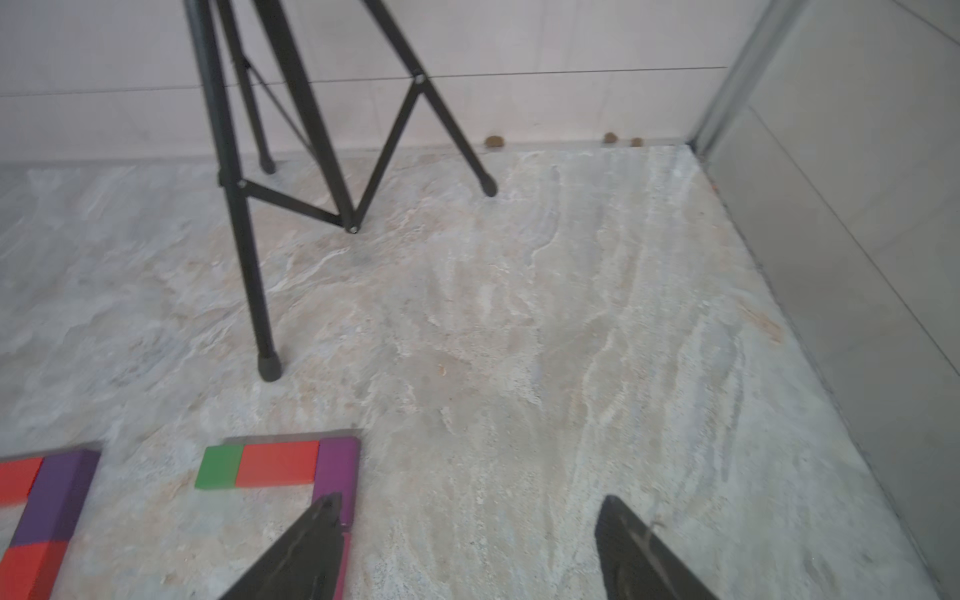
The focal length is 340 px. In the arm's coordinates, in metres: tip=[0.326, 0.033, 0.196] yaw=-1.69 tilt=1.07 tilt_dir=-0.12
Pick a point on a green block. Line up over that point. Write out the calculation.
Green block: pixel (221, 457)
Spot straight below the gripper: (469, 541)
Error right in the picture ≈ -0.193 m
Error up in the picture ≈ 0.049 m
Picture right, in the arm's axes = (cos(yaw), sin(yaw)) = (cos(-1.69), sin(-1.69)) = (-0.119, -0.993)
Picture up, in the arm's axes = (-sin(yaw), cos(yaw)) = (0.993, -0.119)
Move = error right × picture right + error up × picture up = -0.193 × (-0.119, -0.993) + 0.049 × (0.993, -0.119) = (0.072, 0.186) m
Goal = tip + move = (0.326, 0.033) + (0.072, 0.186) = (0.398, 0.219) m
Distance to move = √(0.072² + 0.186²) = 0.199 m
Lined up before moving (within 0.02 m)? 0.199 ≥ 0.02, so no
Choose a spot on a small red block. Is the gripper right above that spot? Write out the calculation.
Small red block: pixel (271, 463)
Spot straight below the gripper: (469, 541)
Error right in the picture ≈ -0.152 m
Error up in the picture ≈ 0.045 m
Picture right, in the arm's axes = (cos(yaw), sin(yaw)) = (cos(-1.69), sin(-1.69)) = (-0.119, -0.993)
Picture up, in the arm's axes = (-sin(yaw), cos(yaw)) = (0.993, -0.119)
Move = error right × picture right + error up × picture up = -0.152 × (-0.119, -0.993) + 0.045 × (0.993, -0.119) = (0.063, 0.146) m
Goal = tip + move = (0.326, 0.033) + (0.063, 0.146) = (0.389, 0.179) m
Distance to move = √(0.063² + 0.146²) = 0.159 m
Lined up (within 0.02 m)? 0.159 ≥ 0.02, so no
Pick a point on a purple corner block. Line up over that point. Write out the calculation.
Purple corner block: pixel (338, 459)
Spot straight below the gripper: (469, 541)
Error right in the picture ≈ -0.102 m
Error up in the picture ≈ 0.049 m
Picture right, in the arm's axes = (cos(yaw), sin(yaw)) = (cos(-1.69), sin(-1.69)) = (-0.119, -0.993)
Picture up, in the arm's axes = (-sin(yaw), cos(yaw)) = (0.993, -0.119)
Move = error right × picture right + error up × picture up = -0.102 × (-0.119, -0.993) + 0.049 × (0.993, -0.119) = (0.061, 0.095) m
Goal = tip + move = (0.326, 0.033) + (0.061, 0.095) = (0.387, 0.128) m
Distance to move = √(0.061² + 0.095²) = 0.113 m
Lined up before moving (within 0.02 m)? 0.113 ≥ 0.02, so no
